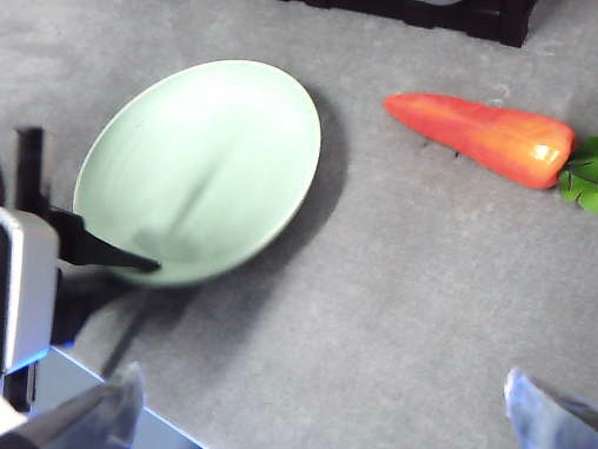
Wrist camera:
(1) If you were aiming the camera, would you swing it left or right to put the carrot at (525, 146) dead centre?
Solution: right
(2) Sliding the carrot straight sideways out of the frame, which way is the shorter trip, right or left?
Solution: right
